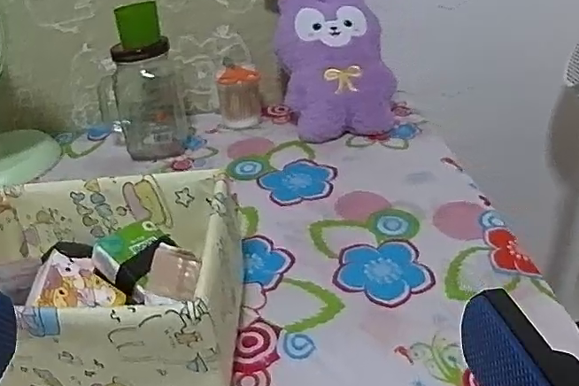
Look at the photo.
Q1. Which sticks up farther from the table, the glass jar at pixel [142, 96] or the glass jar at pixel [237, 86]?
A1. the glass jar at pixel [142, 96]

